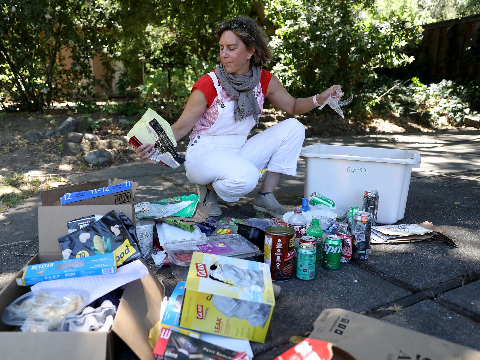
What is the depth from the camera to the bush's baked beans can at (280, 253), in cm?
215.4
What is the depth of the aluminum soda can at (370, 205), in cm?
266.0
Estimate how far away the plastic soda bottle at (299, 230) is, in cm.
244.9
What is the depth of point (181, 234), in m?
2.535
